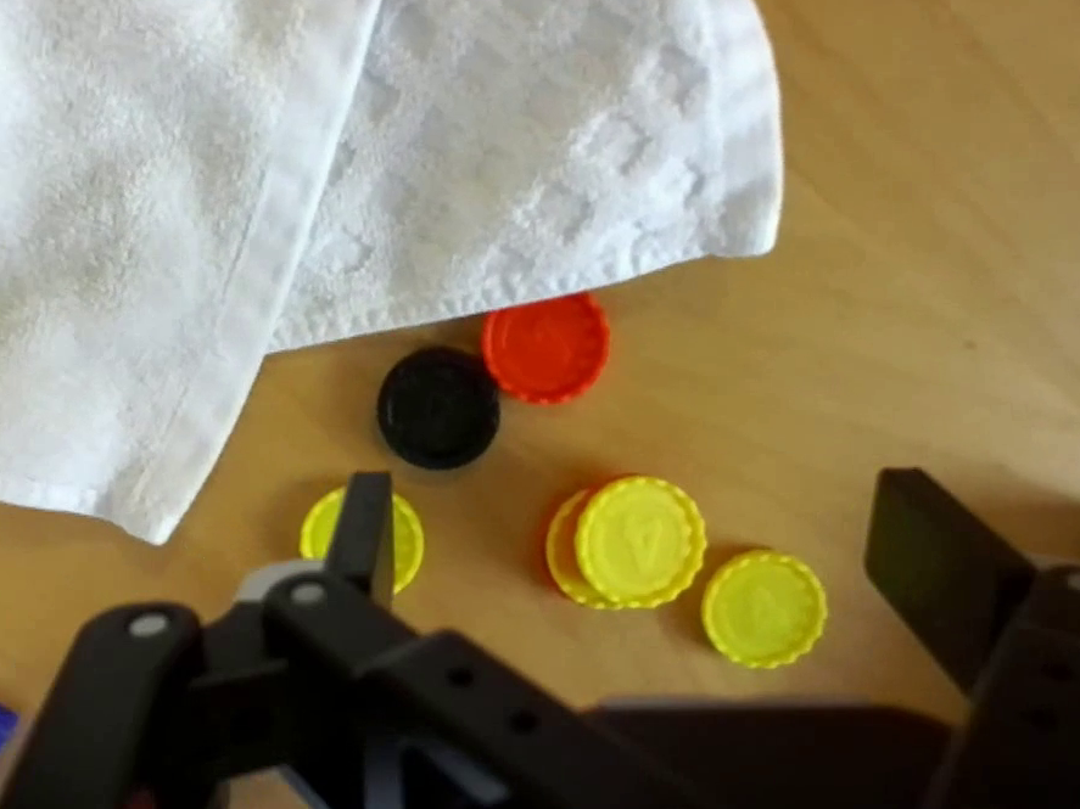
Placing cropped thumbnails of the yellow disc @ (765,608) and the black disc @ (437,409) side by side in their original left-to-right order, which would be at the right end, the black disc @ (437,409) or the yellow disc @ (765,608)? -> The yellow disc
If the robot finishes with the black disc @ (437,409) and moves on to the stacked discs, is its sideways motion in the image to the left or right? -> Right
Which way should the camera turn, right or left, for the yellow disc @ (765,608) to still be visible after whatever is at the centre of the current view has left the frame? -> Right
